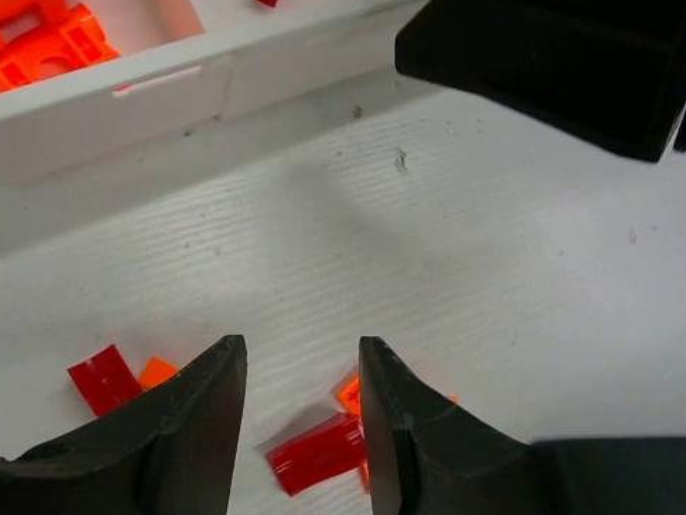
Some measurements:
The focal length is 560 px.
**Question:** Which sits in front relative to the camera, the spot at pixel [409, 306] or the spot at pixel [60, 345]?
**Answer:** spot at pixel [60, 345]

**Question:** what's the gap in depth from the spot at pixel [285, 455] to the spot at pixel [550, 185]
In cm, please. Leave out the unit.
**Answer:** 6.8

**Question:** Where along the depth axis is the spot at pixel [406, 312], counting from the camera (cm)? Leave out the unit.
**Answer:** 22.4

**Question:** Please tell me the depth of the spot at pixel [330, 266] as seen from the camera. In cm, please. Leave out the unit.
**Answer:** 21.9

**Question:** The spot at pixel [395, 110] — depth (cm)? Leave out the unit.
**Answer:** 24.3

